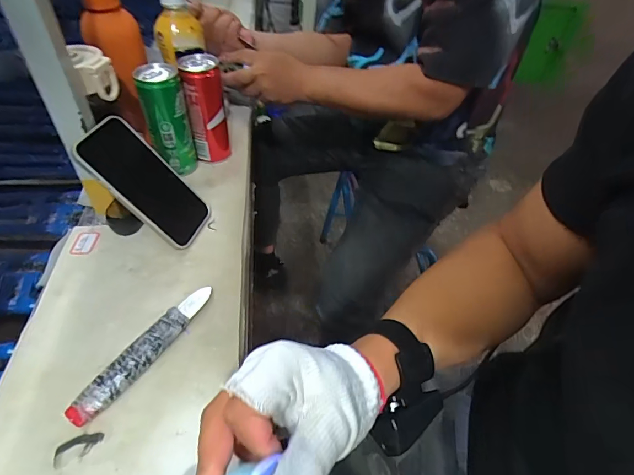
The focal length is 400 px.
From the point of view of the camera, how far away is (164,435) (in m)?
0.347

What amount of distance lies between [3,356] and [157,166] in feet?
0.921

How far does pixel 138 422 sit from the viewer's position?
35.3cm

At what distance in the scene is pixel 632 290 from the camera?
0.211m

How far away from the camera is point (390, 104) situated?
0.642 metres

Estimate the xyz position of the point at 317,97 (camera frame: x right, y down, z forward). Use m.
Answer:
(0.001, -0.235, 0.671)

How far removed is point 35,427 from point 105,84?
1.190 feet

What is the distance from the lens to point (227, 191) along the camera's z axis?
575mm

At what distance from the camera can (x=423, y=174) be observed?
77.4 cm

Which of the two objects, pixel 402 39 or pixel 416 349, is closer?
pixel 416 349

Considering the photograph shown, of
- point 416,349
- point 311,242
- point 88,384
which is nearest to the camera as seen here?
point 416,349

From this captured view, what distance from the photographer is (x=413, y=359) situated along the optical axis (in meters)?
0.320

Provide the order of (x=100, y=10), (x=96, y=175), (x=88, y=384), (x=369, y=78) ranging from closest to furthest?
(x=88, y=384) < (x=96, y=175) < (x=100, y=10) < (x=369, y=78)

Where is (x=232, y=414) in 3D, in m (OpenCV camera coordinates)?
(-0.049, 0.104, 0.234)

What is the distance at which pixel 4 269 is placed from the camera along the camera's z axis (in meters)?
0.532

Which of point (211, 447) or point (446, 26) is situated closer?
point (211, 447)

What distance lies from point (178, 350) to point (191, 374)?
2.9 centimetres

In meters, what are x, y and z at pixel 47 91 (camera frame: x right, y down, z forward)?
(-0.274, -0.148, 0.406)

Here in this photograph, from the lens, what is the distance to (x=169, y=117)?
523mm

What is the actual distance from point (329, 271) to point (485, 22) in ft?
1.490

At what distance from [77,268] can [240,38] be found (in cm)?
44.8

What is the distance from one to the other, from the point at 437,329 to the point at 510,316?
0.078m

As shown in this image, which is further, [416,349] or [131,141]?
[131,141]
